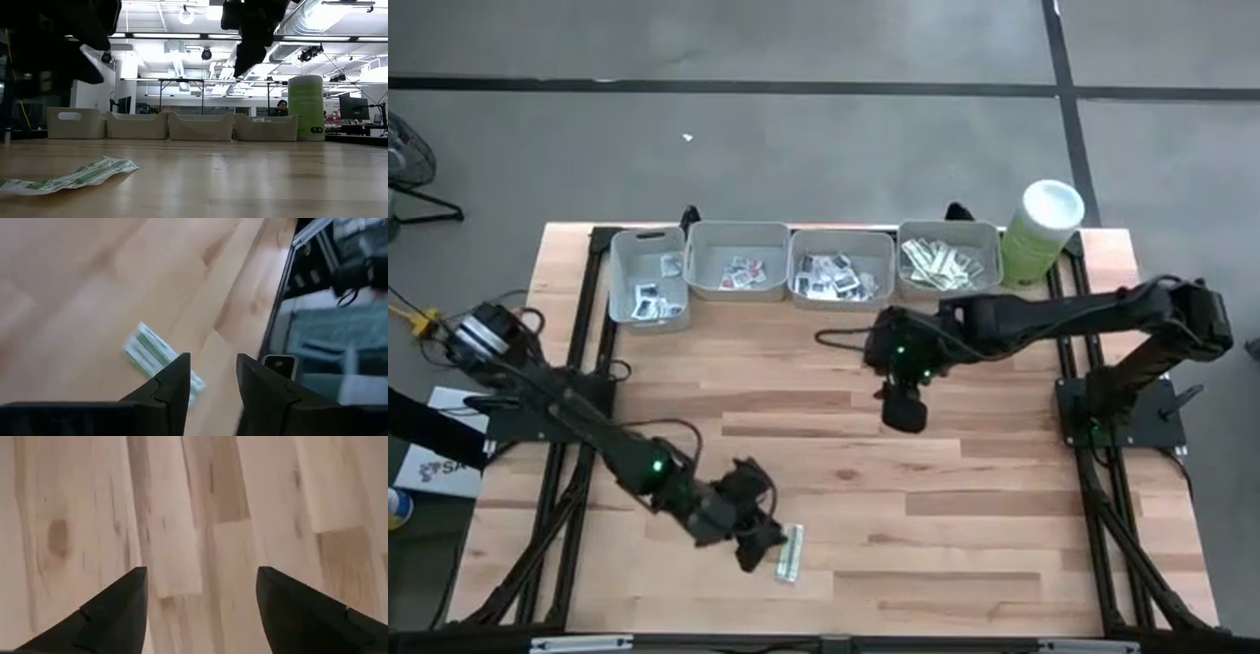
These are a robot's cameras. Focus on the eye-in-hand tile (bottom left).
What is the distance between the camera and point (49,488)? Answer: 26.2 cm
Compute the depth of point (335,534) in camera coordinates. Answer: 25.1 cm
Depth to point (130,490), please. Answer: 26.0 cm
How far back from the lens is point (54,470)? Answer: 26.3 cm
What depth would a depth sensor at the camera report for point (111,505)? Answer: 25.9 cm
Point (338,495) is how far from the camera? Answer: 25.3 cm
